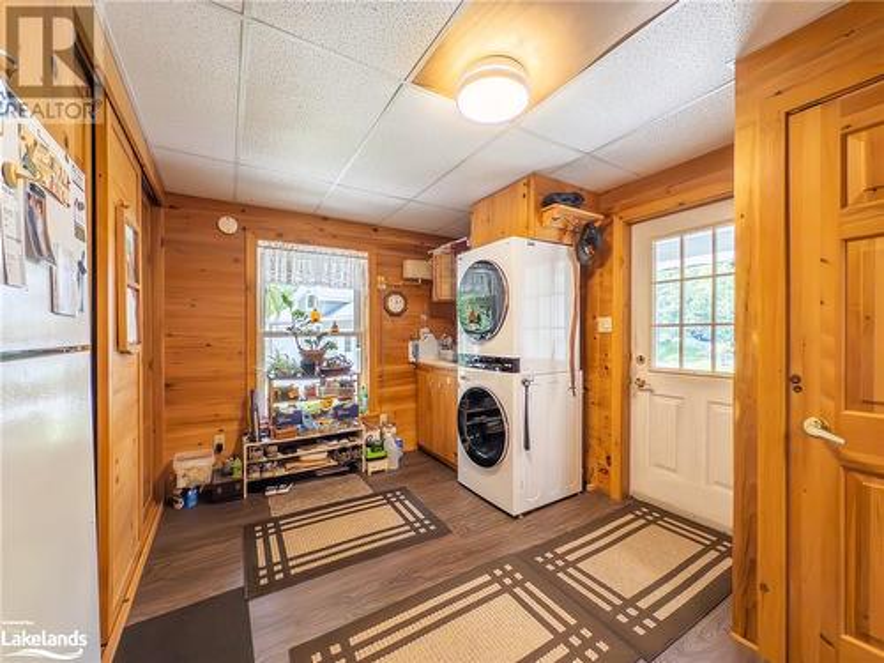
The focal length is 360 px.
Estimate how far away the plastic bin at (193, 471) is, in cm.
261.5
